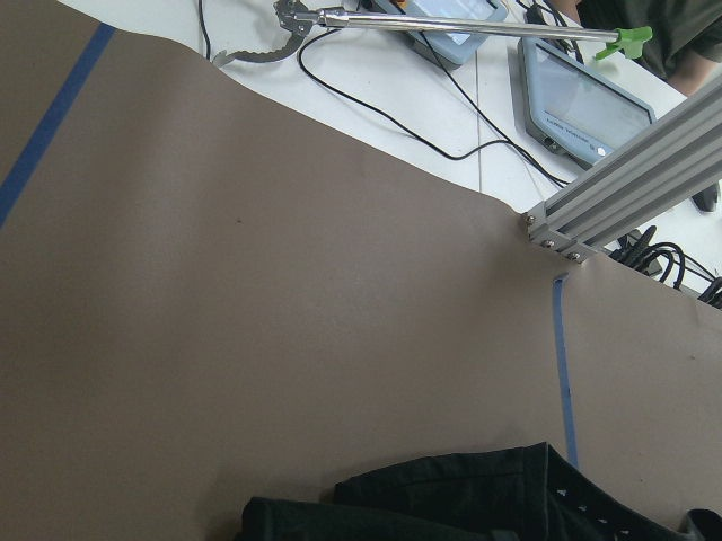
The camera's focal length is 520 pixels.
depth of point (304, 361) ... 32 centimeters
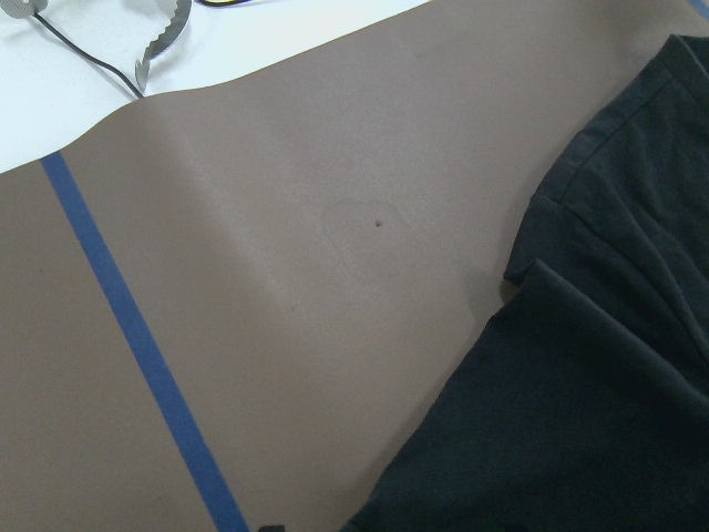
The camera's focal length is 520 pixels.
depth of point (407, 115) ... 28 centimeters
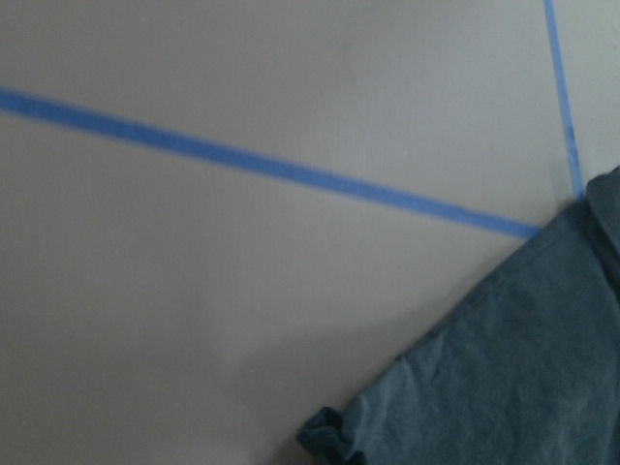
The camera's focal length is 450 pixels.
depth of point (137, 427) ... 16 centimeters
